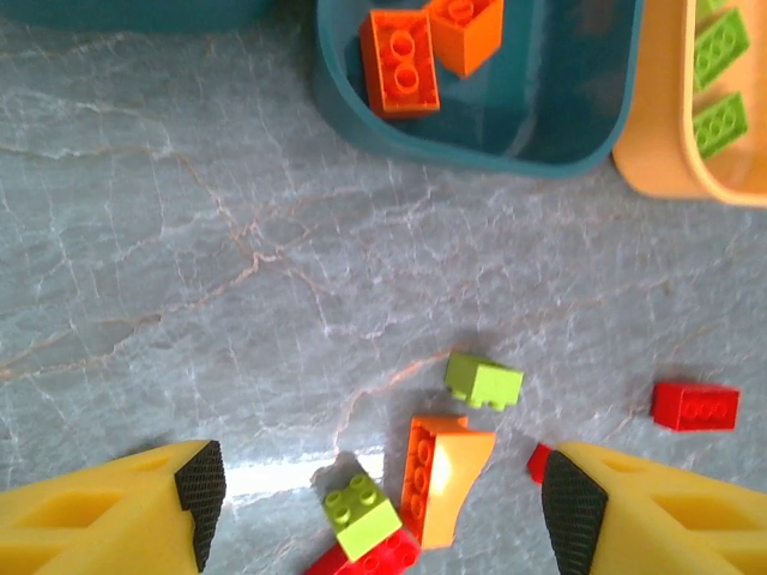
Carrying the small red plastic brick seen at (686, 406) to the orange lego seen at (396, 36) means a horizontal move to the left in the frame.
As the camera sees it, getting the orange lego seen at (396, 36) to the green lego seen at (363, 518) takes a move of 1.6 centimeters left, 24.4 centimeters down and 0.5 centimeters forward.
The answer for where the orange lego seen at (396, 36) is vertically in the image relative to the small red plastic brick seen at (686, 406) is up.
